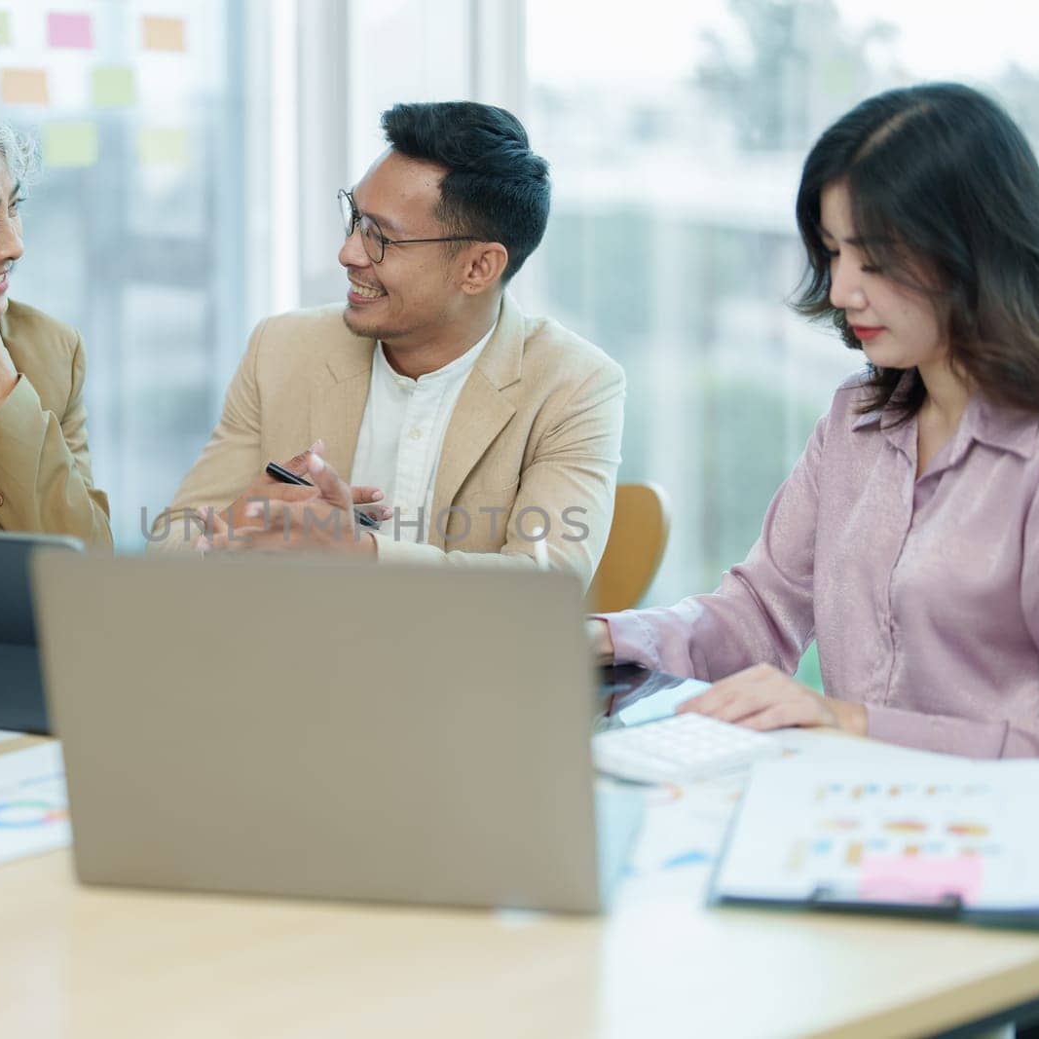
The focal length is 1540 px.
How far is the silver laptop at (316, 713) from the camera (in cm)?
97.4
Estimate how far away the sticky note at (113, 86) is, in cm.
360.7
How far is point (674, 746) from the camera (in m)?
1.289
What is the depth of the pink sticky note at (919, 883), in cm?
99.7
